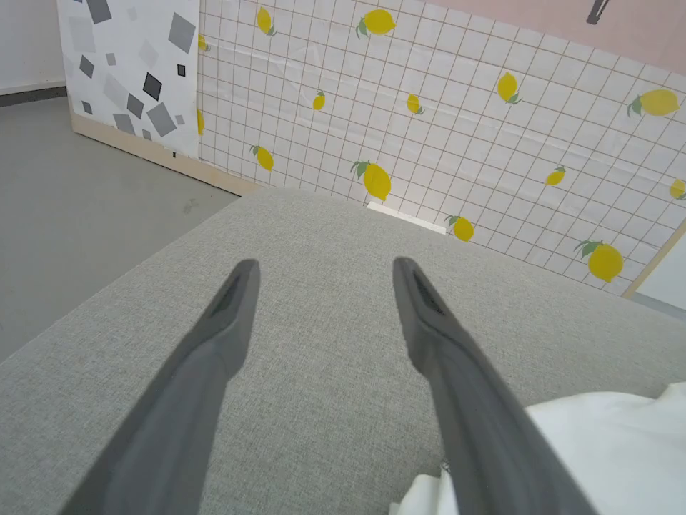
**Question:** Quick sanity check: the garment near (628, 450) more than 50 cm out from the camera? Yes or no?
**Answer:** No

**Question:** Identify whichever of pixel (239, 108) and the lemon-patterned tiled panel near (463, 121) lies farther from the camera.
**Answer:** pixel (239, 108)

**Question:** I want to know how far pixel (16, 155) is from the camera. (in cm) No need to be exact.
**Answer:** 105

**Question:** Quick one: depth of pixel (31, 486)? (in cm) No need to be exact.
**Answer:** 15

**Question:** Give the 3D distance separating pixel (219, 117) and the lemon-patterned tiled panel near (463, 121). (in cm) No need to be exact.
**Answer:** 68

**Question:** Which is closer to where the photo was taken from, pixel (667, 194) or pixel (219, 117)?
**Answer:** pixel (667, 194)

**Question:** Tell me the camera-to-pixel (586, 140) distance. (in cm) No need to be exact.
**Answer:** 78

